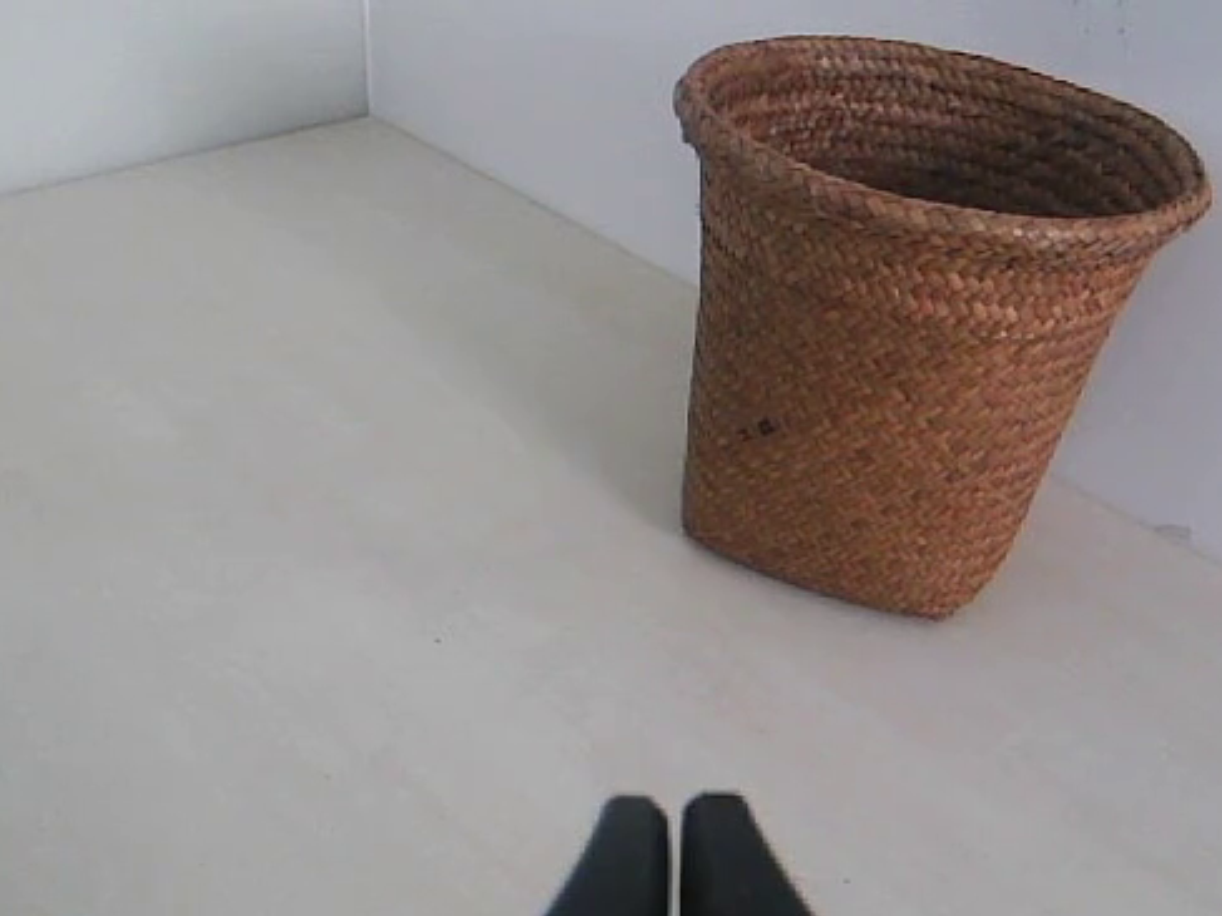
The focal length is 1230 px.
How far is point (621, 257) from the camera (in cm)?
97.0
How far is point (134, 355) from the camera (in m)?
0.790
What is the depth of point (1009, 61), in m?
0.693
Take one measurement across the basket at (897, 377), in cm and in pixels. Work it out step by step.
Actual size ≈ 30.8 cm
Opposite edges: (796, 586), (973, 55)
Size in the image = √((973 - 796)² + (586 - 55)²) = 560 px
